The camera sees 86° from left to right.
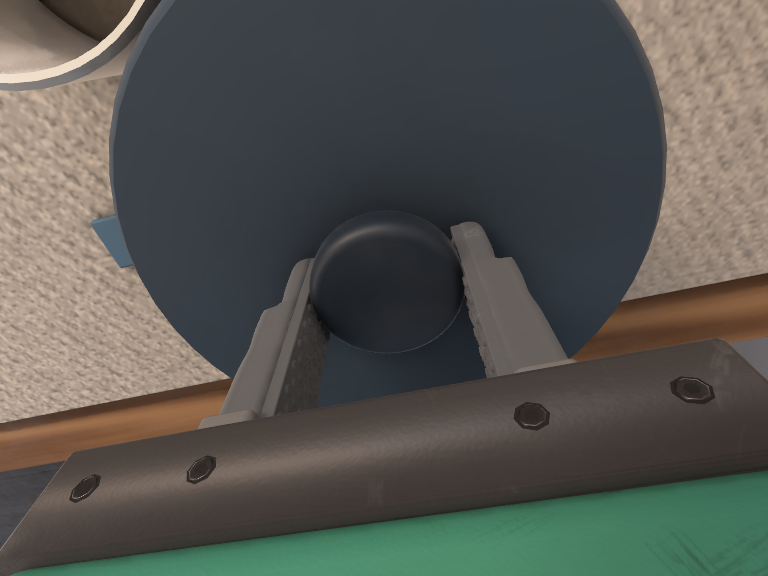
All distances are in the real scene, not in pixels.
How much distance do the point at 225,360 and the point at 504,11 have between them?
6.34 inches

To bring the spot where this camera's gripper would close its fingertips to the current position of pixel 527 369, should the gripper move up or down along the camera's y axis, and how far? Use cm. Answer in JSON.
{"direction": "down", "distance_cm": 2.4}

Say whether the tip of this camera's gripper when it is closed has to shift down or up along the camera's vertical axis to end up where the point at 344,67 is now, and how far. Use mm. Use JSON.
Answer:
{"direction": "up", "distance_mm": 54}

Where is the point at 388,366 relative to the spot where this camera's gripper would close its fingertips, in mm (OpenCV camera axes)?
(0, 43, 28)

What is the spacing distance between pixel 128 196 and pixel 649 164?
172 mm

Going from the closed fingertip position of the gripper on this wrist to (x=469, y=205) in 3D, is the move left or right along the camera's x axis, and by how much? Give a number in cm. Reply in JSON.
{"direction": "right", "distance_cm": 2.7}

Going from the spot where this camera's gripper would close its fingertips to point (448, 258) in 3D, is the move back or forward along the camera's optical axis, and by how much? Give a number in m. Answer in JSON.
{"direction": "back", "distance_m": 0.035}

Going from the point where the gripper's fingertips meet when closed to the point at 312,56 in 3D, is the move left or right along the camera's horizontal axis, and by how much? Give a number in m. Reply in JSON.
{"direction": "left", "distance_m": 0.022}

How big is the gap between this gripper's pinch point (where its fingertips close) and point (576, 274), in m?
0.070

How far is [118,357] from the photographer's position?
1.117 feet

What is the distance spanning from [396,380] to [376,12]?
0.450 ft

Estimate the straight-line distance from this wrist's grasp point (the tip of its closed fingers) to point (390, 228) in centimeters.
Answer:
4.0

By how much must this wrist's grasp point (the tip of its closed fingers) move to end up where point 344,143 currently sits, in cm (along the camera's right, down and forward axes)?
(-1.5, -3.7, -2.3)

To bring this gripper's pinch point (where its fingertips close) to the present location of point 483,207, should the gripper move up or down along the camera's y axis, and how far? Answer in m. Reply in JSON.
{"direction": "up", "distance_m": 0.019}

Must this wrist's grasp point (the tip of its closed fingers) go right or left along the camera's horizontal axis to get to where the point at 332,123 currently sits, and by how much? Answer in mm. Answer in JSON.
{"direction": "left", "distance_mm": 18}

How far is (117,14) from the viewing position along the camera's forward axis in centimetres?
21.4

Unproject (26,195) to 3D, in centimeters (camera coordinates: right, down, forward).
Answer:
(-23.1, -6.0, 26.6)

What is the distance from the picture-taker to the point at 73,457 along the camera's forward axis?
74 millimetres

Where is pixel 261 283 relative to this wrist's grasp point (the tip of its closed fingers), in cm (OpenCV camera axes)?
(-4.9, 0.7, 0.5)

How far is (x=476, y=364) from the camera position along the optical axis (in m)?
0.179
